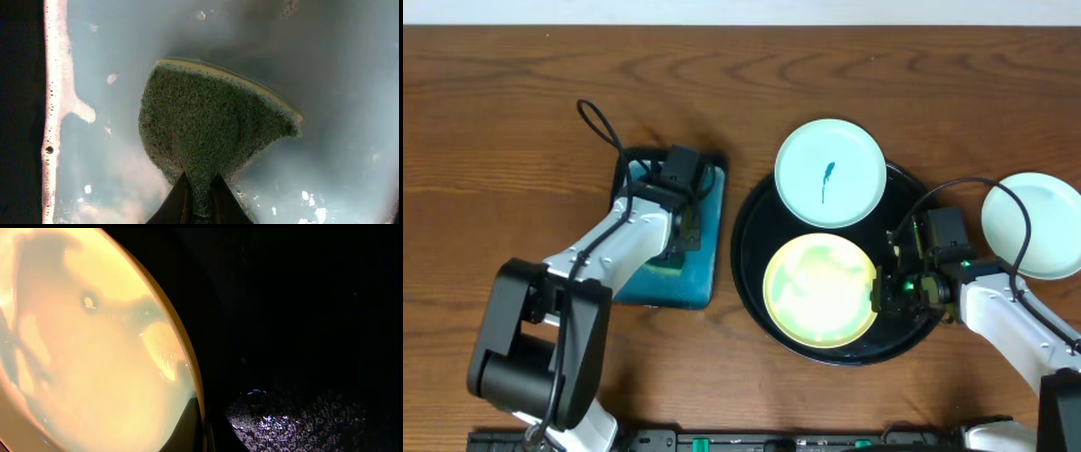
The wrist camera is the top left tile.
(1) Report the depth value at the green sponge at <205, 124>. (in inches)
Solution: Roughly 3.4in.
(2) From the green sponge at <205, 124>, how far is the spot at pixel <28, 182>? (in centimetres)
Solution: Roughly 11.3cm.
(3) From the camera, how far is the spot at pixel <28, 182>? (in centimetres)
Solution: Roughly 11.7cm.
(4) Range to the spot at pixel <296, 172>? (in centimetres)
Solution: Roughly 9.6cm.
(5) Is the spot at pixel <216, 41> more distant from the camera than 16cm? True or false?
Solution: False.
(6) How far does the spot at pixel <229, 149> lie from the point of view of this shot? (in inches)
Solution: Roughly 3.5in.
